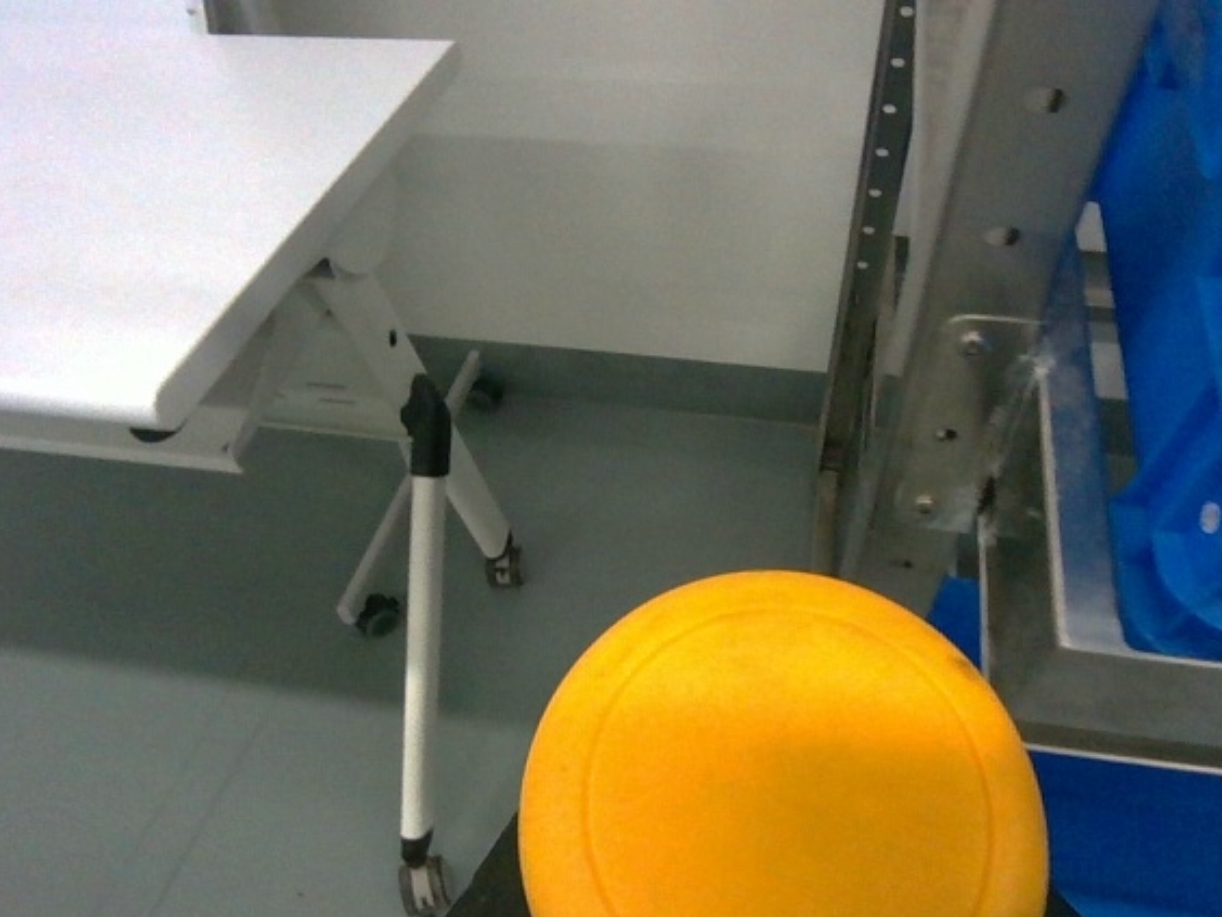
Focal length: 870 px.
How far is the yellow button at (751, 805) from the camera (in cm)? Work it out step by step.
Real size ≈ 4.0 cm
Edges: (521, 805), (1041, 805)
Size in the image = 1041 − 521 = 520 px
Depth = focal length × real size / size in the image = 870 × 4.0 / 520 = 6.7 cm
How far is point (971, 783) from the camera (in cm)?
6.5
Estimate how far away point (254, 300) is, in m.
0.536
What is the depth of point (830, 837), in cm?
6.3
